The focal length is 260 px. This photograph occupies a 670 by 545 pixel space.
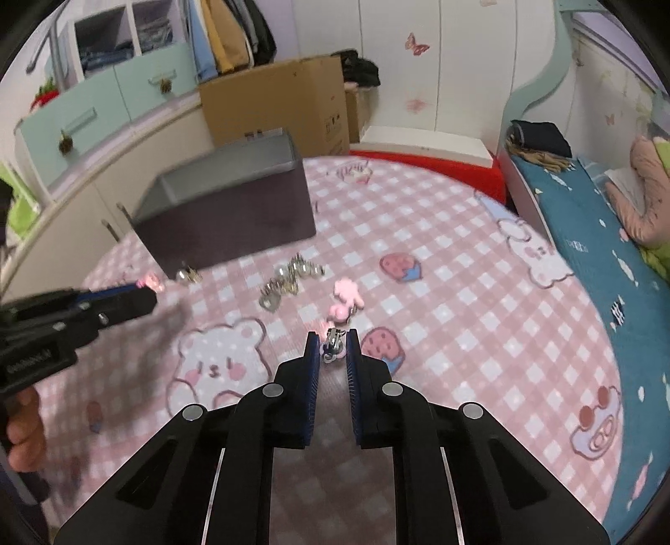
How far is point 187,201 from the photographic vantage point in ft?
0.518

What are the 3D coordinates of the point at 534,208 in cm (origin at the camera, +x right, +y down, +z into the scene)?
(75.6, -26.3, 71.0)

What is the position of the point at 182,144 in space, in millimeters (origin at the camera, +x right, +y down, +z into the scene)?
(-523, -478, 717)

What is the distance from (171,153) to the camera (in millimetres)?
686

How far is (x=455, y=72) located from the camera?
881 mm

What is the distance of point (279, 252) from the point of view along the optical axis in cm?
20.8

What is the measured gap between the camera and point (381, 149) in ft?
3.559

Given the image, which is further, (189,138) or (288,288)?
(189,138)

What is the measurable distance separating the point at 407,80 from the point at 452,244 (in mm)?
1334

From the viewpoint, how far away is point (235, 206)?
173mm

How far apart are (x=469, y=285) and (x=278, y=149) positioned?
21.3 centimetres

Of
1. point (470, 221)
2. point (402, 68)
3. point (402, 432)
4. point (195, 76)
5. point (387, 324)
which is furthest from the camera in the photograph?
point (402, 68)

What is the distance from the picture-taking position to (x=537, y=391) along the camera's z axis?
4.30 inches

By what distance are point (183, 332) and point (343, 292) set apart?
0.122 metres

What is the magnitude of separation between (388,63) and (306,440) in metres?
1.497

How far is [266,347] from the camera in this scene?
0.508 feet

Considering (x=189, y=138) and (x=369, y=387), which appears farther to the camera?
(x=189, y=138)

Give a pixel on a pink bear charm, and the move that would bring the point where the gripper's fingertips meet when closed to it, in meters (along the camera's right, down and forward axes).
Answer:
(345,300), offset (0.009, -0.023, 0.037)
